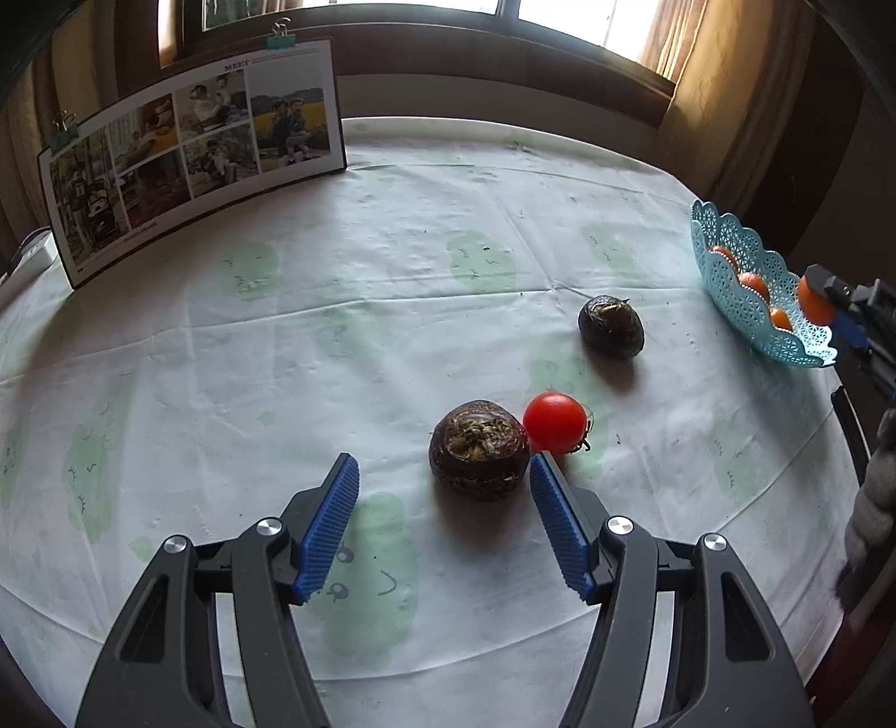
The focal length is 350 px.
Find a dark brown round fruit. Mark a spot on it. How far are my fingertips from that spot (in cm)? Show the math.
Where the fingertips would meet: pixel (443, 460), depth: about 13.1 cm
Dark brown round fruit: pixel (479, 448), depth: about 11.9 cm
Ahead = object depth - fingertip depth = 11.9 - 13.1 = -1.2 cm
Right of the fingertips: about 1.3 cm
Down from the fingertips: about -0.7 cm
Straight-line distance = sqrt(ahead^2 + right^2 + down^2) = sqrt((-1.2)^2 + 1.3^2 + (-0.7)^2) = 1.9 cm
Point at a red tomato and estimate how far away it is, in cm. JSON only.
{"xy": [555, 423], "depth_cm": 13.3}
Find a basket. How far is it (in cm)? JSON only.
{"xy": [728, 280], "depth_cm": 18.8}
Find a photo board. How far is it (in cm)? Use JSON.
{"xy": [191, 157], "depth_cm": 18.7}
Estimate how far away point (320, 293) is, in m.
0.18
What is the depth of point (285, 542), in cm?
6.9
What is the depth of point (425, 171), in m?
0.29
